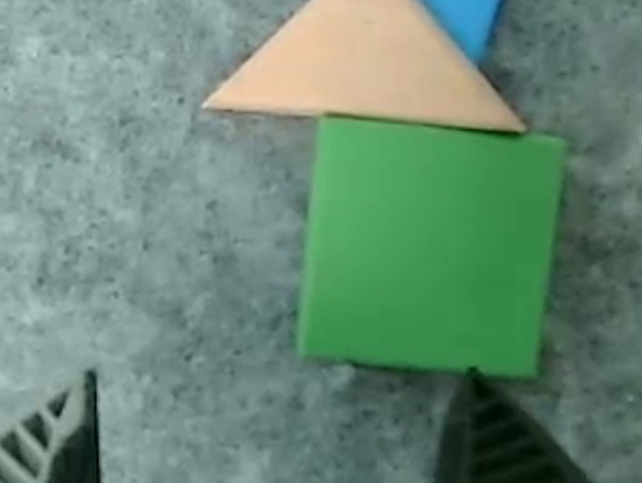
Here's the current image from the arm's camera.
(1) camera to pixel (x=170, y=116) distance pls
I need it in centimeters. Answer in a sentence.
Solution: The depth of pixel (x=170, y=116) is 14.1 centimetres.
(2) Distance of the green square seen at (x=432, y=243) relative to pixel (x=374, y=16)? I need it in centimeters. Answer in a sentence.
Solution: Measured point to point, pixel (x=374, y=16) and the green square seen at (x=432, y=243) are 3.1 centimetres apart.
(3) From the camera, how far is the tan triangle seen at (x=368, y=48)? I need it in centimeters. Answer in a sentence.
Solution: The scene depth at the tan triangle seen at (x=368, y=48) is 12.9 centimetres.
